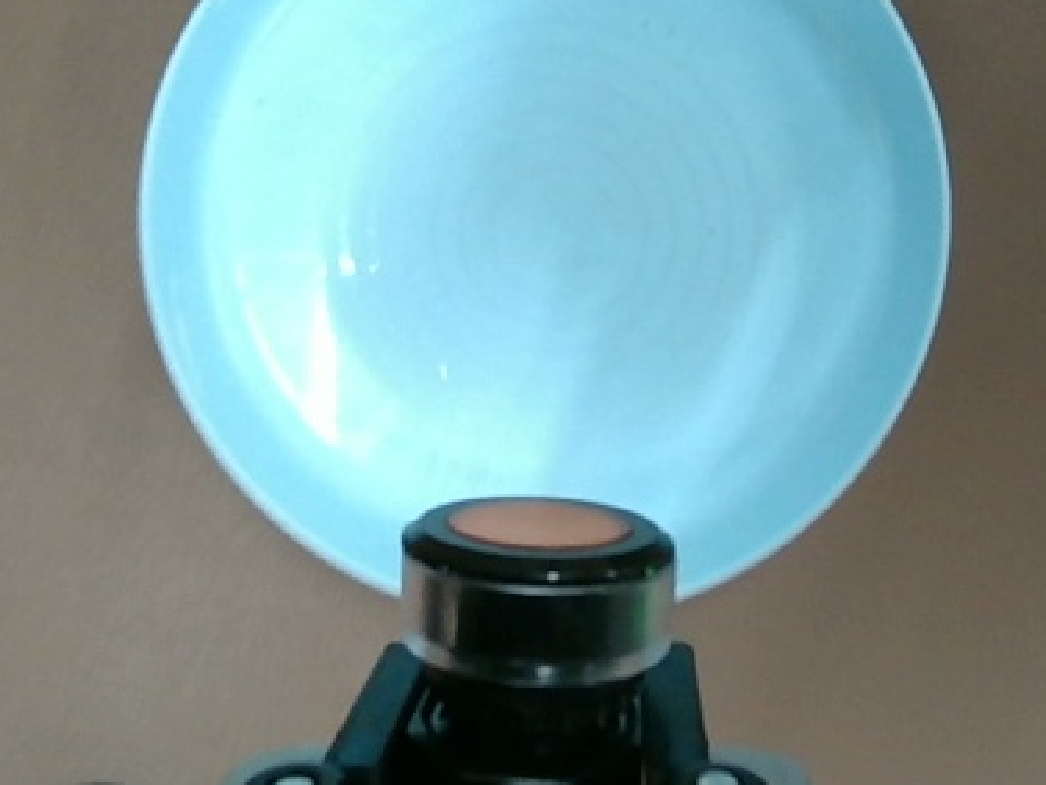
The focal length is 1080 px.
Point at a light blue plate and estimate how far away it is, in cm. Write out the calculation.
Pixel: (545, 176)
Endpoints: (142, 196), (947, 204)
Span in pixels = √((947 - 142)² + (204 - 196)²) = 805 px
Physical span ≈ 18.5 cm
Depth = focal length × physical span / span in pixels = 1080 × 18.5 / 805 = 24.8 cm
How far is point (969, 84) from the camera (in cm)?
27.0
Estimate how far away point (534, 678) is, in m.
0.127
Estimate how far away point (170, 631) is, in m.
0.272
